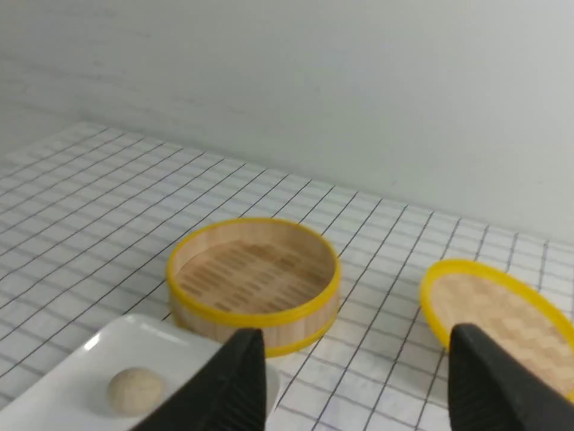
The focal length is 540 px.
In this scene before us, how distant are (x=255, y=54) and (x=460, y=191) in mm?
440

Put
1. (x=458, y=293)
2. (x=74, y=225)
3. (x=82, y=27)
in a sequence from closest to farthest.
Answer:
(x=458, y=293)
(x=74, y=225)
(x=82, y=27)

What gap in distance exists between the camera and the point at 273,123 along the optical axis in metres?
1.051

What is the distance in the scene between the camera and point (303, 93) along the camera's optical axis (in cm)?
98.3

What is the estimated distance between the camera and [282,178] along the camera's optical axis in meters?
1.062

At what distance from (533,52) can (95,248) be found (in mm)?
704

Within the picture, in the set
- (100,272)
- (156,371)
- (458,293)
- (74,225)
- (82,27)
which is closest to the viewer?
(156,371)

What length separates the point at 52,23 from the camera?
1195 millimetres

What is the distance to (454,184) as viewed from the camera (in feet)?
3.035

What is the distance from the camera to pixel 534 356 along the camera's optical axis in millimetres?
641

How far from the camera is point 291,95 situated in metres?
0.999

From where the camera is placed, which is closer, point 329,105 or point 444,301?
point 444,301

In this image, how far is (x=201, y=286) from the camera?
72.4cm

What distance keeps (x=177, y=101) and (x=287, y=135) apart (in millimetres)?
255

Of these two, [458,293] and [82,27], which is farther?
[82,27]

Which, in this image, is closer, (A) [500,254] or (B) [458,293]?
(B) [458,293]

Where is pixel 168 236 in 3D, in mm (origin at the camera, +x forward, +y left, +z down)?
(879, 187, 33)

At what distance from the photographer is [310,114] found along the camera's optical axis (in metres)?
0.999

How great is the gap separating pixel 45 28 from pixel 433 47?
84.4 cm

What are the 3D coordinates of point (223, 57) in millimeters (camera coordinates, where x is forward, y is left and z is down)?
(1029, 117, -294)

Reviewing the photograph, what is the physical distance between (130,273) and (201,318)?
0.194 metres

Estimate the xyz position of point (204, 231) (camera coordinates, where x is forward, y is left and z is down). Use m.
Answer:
(0.776, 0.116, 0.022)

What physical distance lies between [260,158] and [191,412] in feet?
3.410
